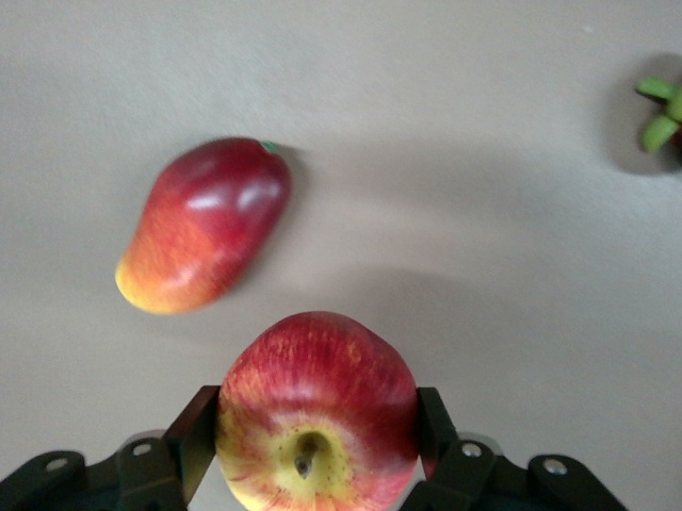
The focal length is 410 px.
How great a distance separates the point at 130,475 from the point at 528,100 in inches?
9.86

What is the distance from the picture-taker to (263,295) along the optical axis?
27.4cm

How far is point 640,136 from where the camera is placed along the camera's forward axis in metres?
0.235

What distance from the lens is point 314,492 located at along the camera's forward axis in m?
0.133

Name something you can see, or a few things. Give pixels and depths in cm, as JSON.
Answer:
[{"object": "mango", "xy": [201, 224], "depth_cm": 20.8}, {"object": "apple", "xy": [318, 409], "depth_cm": 12.7}]

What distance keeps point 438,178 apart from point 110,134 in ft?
0.659

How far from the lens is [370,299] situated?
10.63 inches

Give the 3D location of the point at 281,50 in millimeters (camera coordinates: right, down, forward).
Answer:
(-35, -119, 232)

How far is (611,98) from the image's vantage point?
23.0 cm

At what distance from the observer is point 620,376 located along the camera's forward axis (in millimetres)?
275

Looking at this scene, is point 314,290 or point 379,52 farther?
point 314,290

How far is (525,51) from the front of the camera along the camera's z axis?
8.91 inches

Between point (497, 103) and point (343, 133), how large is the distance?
89 millimetres

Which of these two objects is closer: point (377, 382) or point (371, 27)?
point (377, 382)

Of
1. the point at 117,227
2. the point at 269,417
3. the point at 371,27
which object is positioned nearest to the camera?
the point at 269,417

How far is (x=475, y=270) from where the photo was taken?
26.1cm

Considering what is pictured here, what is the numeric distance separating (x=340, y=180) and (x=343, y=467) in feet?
0.545

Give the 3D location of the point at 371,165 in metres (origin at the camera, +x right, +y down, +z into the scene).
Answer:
(0.016, -0.057, 0.248)
